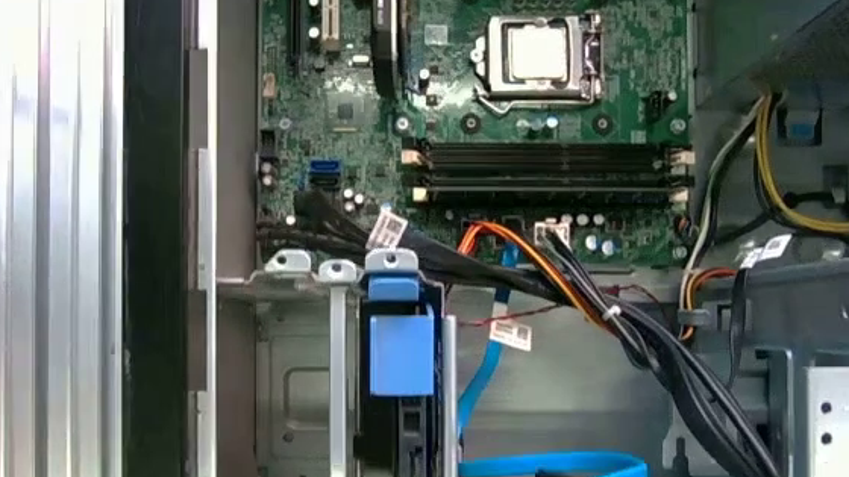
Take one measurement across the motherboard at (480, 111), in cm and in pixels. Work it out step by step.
Physical span ≈ 24.2 cm
Endpoints: (261, 111), (689, 111)
Apparent span = 689 − 261 = 428 px
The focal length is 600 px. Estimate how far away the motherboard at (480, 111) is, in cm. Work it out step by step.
Depth = focal length × physical span ÷ apparent span = 600 × 24.2 ÷ 428 = 33.9 cm
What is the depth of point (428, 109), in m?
0.339
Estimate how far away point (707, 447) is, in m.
0.235
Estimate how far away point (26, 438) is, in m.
0.358
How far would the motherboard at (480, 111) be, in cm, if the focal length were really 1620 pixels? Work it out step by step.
Depth = focal length × physical span ÷ apparent span = 1620 × 24.2 ÷ 428 = 91.6 cm
